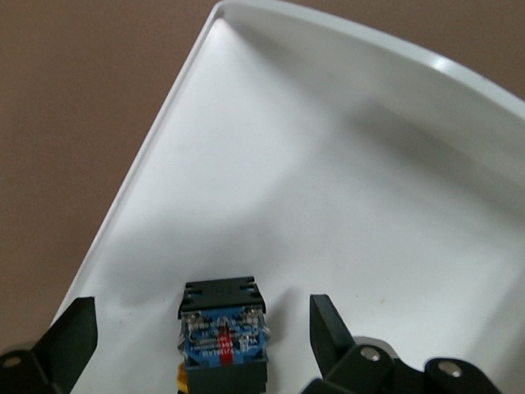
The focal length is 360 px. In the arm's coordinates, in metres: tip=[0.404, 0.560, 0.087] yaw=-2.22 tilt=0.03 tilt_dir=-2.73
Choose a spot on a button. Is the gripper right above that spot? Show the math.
Button: pixel (223, 337)
Spot straight below the gripper: (202, 302)
Error right in the picture ~ 0.009 m
Error up in the picture ~ -0.003 m
Picture right, in the arm's axes = (cos(yaw), sin(yaw)) = (cos(-2.22), sin(-2.22)) = (-0.605, -0.797)
Picture up, in the arm's axes = (-sin(yaw), cos(yaw)) = (0.797, -0.605)
Move = error right * picture right + error up * picture up = 0.009 * (-0.605, -0.797) + (-0.003) * (0.797, -0.605) = (-0.008, -0.005) m
New position = tip + move = (0.404, 0.560) + (-0.008, -0.005) = (0.396, 0.555) m
Length of the move = sqrt((-0.008)**2 + (-0.005)**2) = 0.009 m
Lined up (within 0.02 m)? 0.009 < 0.02, so yes
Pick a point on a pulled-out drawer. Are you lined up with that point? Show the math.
Pulled-out drawer: pixel (319, 178)
Spot straight below the gripper: (202, 302)
Error right in the picture ~ 0.055 m
Error up in the picture ~ 0.055 m
Picture right, in the arm's axes = (cos(yaw), sin(yaw)) = (cos(-2.22), sin(-2.22)) = (-0.605, -0.797)
Picture up, in the arm's axes = (-sin(yaw), cos(yaw)) = (0.797, -0.605)
Move = error right * picture right + error up * picture up = 0.055 * (-0.605, -0.797) + 0.055 * (0.797, -0.605) = (0.011, -0.077) m
New position = tip + move = (0.404, 0.560) + (0.011, -0.077) = (0.415, 0.483) m
Length of the move = sqrt(0.011**2 + (-0.077)**2) = 0.078 m
Lined up (within 0.02 m)? 0.078 >= 0.02, so no
